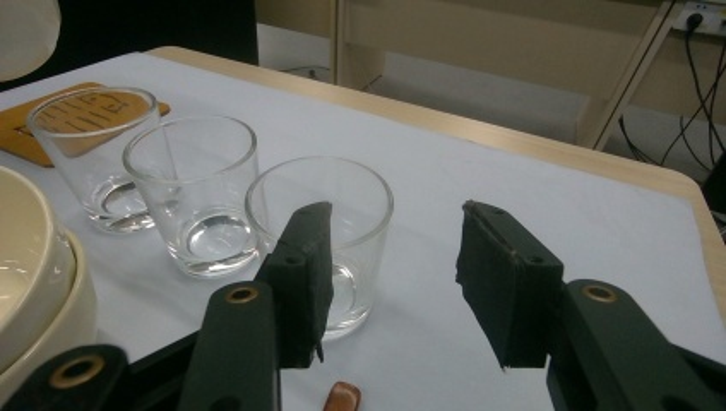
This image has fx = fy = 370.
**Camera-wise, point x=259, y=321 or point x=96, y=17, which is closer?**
point x=259, y=321

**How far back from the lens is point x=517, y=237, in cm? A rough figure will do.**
8

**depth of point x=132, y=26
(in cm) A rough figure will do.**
109

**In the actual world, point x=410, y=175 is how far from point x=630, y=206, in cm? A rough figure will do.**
20

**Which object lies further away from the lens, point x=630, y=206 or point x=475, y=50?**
point x=475, y=50

